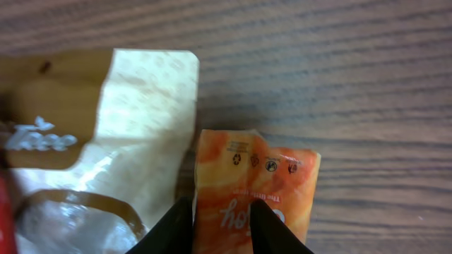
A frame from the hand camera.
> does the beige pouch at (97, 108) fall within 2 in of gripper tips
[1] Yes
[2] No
[2]
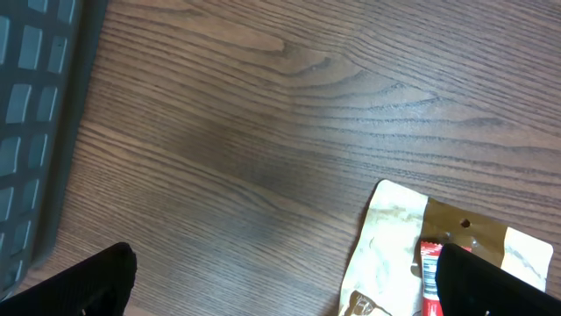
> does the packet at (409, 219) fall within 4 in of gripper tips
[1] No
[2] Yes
[1]
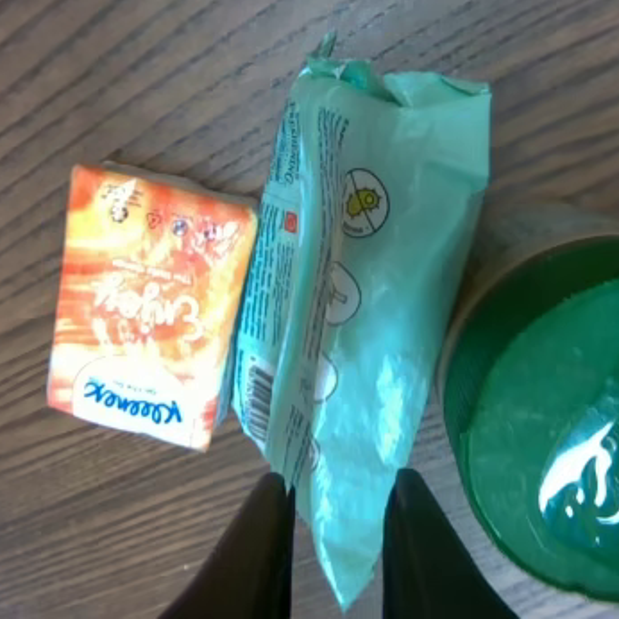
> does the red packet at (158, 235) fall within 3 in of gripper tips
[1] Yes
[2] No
[2]
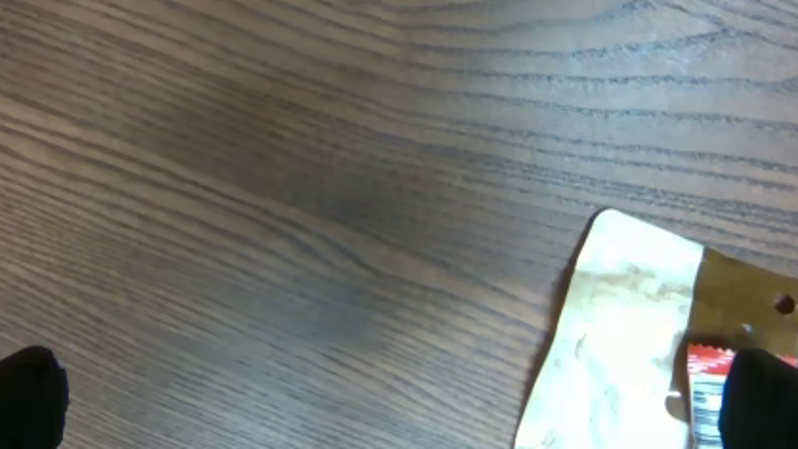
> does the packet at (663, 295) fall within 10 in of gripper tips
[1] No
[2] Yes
[2]
